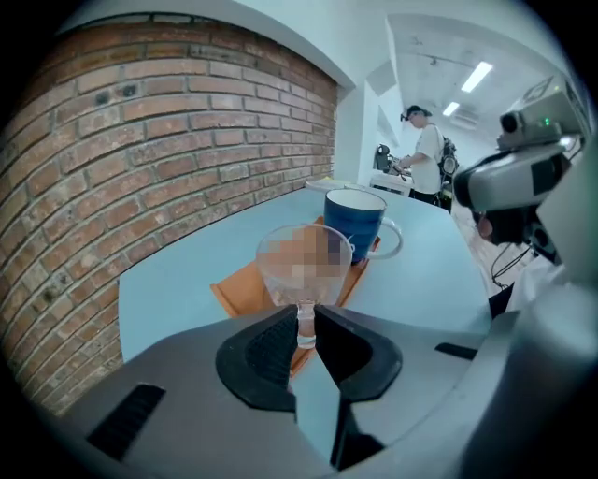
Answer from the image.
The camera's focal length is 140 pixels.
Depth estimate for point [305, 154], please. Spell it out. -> Six hundred seventy-eight millimetres
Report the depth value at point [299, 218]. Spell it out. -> Four hundred fifty-eight millimetres
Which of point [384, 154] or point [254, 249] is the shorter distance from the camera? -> Point [254, 249]
